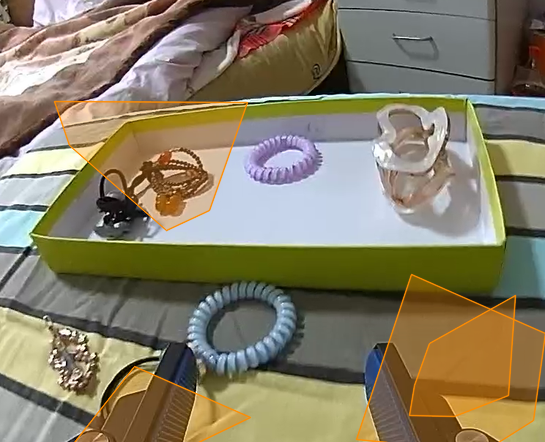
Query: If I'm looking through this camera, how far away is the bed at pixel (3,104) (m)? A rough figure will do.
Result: 0.78
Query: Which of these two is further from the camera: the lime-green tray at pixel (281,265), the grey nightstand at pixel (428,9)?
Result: grey nightstand
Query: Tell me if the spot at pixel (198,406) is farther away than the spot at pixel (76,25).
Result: no
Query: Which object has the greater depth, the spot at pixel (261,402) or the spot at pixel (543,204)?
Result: spot at pixel (543,204)
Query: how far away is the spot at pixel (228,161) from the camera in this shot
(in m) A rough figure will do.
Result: 0.34
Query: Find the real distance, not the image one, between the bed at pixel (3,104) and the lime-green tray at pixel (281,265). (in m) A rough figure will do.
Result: 0.82
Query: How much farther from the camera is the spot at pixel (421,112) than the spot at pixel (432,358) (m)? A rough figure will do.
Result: 0.10
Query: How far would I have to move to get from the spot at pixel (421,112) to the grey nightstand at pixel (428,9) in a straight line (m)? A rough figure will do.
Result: 0.74
